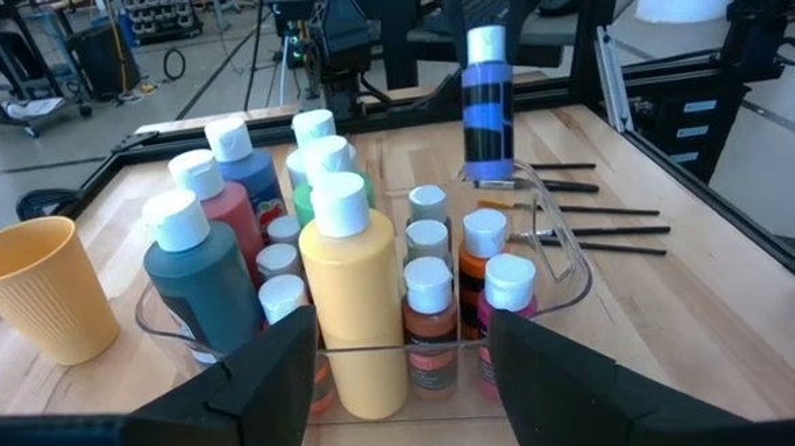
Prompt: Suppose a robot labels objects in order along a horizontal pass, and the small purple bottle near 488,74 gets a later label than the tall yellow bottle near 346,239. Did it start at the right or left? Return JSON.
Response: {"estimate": "left"}

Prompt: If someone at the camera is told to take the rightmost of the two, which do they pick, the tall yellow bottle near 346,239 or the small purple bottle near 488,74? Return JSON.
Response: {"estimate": "the small purple bottle"}

